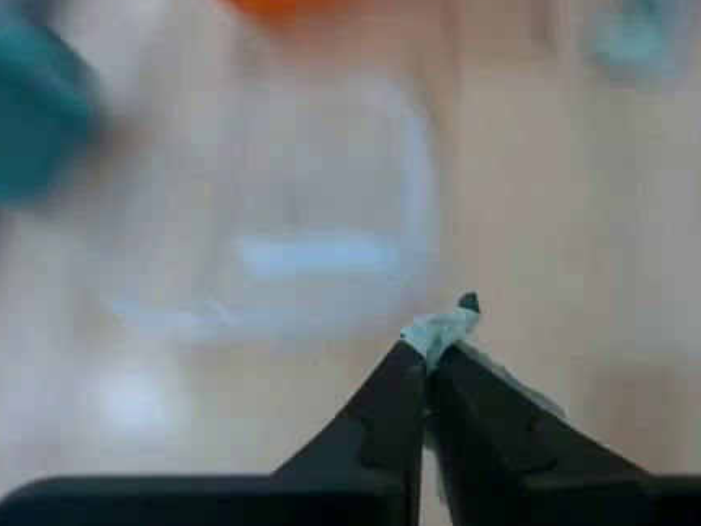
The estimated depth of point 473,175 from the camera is nine inches.
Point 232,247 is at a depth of eleven inches.
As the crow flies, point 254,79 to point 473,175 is six inches.
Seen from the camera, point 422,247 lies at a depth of nine inches.
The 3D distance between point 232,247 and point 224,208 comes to one inch.
